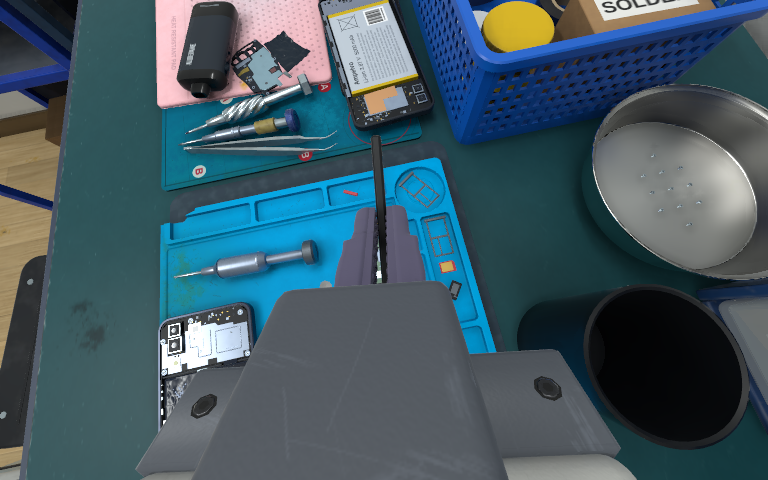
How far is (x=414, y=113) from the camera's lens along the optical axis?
0.248m

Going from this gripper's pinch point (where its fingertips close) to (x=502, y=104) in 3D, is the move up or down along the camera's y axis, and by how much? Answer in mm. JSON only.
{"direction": "up", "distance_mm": 89}

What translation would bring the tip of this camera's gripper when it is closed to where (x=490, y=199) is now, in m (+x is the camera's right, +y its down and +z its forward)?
(0.093, -0.023, 0.075)

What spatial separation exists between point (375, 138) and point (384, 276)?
8.1 cm

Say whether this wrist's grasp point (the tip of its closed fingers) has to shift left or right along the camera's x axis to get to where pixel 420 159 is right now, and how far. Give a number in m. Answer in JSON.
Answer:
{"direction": "right", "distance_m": 0.034}

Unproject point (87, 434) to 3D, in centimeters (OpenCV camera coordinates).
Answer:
(-22.2, 14.6, 21.1)

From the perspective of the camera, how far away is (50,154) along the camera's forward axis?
120.3 cm

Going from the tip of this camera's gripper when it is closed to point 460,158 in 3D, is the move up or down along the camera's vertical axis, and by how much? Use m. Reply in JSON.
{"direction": "up", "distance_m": 0.061}

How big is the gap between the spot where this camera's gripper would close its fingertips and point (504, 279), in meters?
0.121

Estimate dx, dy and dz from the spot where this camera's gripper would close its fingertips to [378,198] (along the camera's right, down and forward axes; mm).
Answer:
(-2, -12, -3)

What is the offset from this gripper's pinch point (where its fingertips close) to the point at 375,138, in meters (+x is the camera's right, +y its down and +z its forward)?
(-0.004, -0.046, -0.005)

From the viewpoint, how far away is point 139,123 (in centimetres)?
28.4

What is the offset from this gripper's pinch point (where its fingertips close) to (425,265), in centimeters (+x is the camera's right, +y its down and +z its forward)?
(3.4, 3.3, 5.8)

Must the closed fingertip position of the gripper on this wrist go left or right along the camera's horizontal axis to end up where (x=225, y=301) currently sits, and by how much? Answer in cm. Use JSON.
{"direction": "left", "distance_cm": 12.7}

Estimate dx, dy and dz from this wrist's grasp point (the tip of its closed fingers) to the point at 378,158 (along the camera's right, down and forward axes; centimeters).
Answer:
(-0.2, -3.5, -0.4)

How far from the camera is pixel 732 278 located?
178mm

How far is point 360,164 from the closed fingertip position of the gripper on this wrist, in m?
0.107

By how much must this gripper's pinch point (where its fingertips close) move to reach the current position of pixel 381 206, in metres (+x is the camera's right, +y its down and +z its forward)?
(0.000, -0.007, -0.003)
